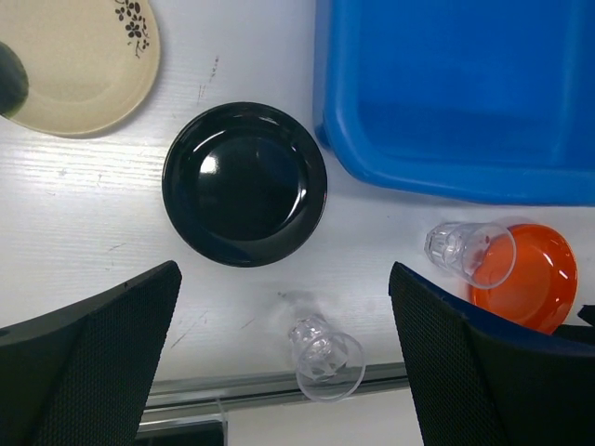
Relative to the cream plate at (79, 59), is the orange plate at (535, 296) on the left or the right in the image?

Right

To bring the orange plate at (535, 296) over to the cream plate at (79, 59), does the robot need to move it down or up in the image?

Up

i need to know: does the orange plate at (535, 296) go farther from the camera or closer to the camera when it's moved to the cream plate at (79, 59)?

Closer

